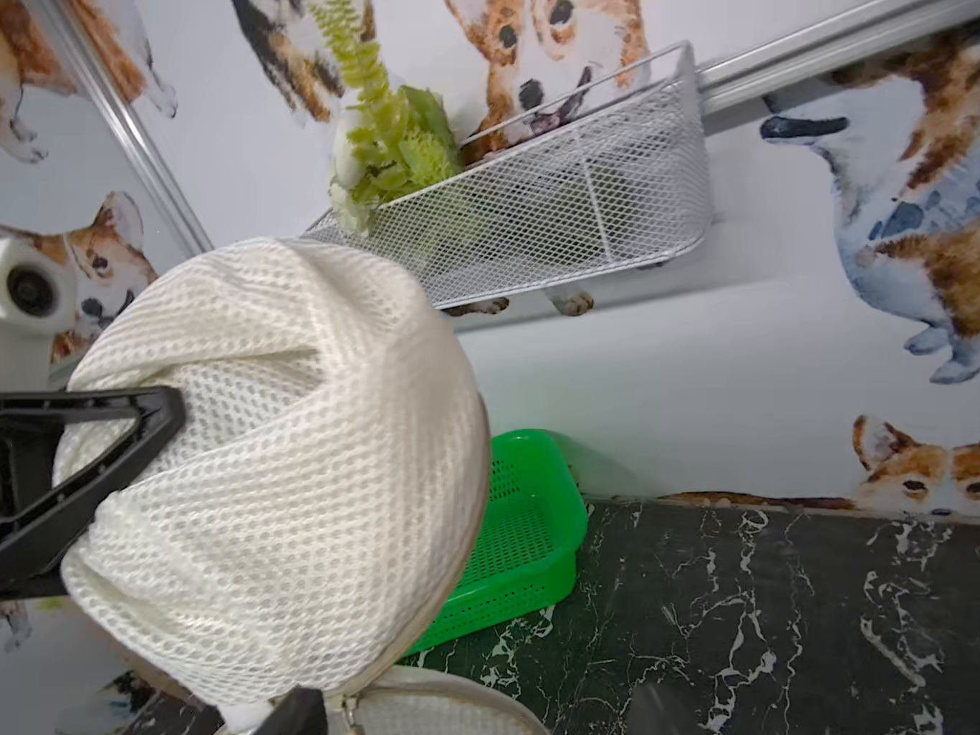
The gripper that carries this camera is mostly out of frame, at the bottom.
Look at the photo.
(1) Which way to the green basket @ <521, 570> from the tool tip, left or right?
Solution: right
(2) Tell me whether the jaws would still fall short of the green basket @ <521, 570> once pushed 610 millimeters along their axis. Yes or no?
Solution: no
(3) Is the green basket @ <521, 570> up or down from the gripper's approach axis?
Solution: down
